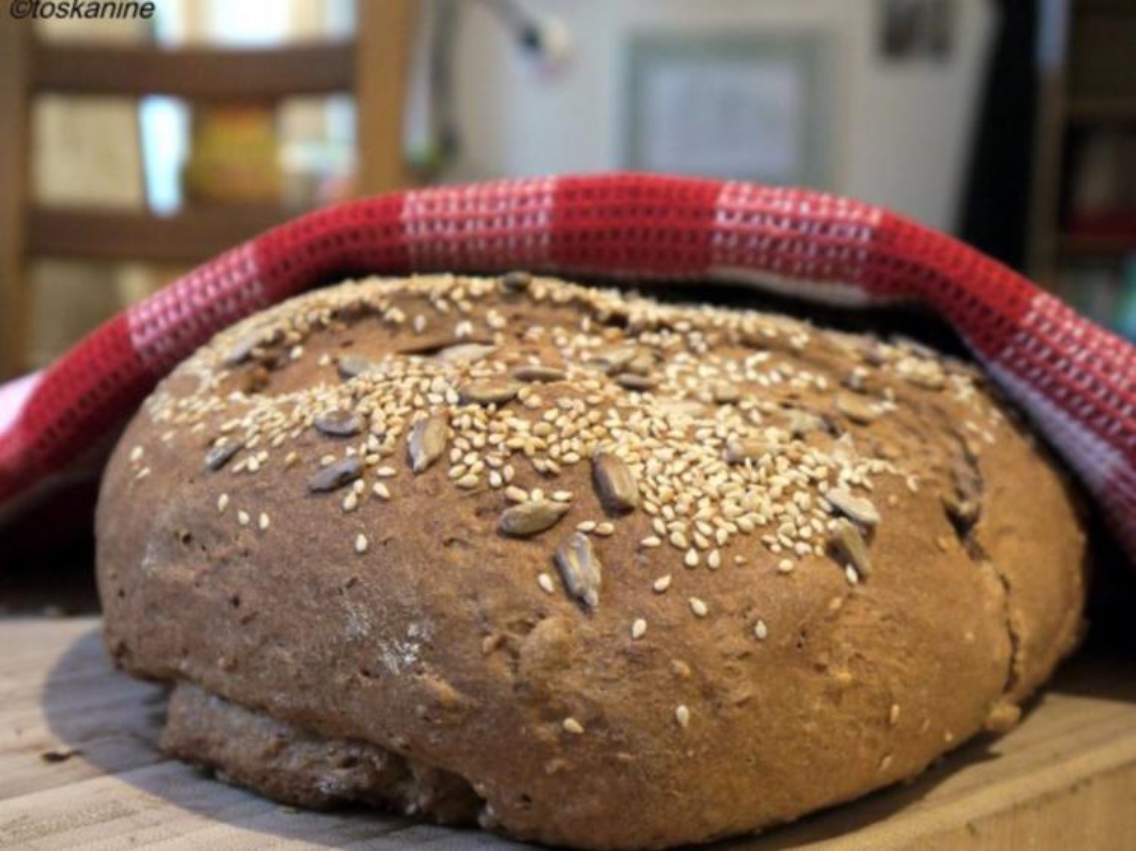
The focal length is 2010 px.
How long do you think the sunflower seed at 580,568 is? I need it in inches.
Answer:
around 0.5 inches
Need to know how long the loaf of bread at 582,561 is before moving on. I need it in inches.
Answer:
Around 6.9 inches, longest side.
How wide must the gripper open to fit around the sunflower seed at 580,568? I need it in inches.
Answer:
Looks like 0.3 inches.
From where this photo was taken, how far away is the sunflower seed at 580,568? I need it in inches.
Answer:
Maybe 13.4 inches.
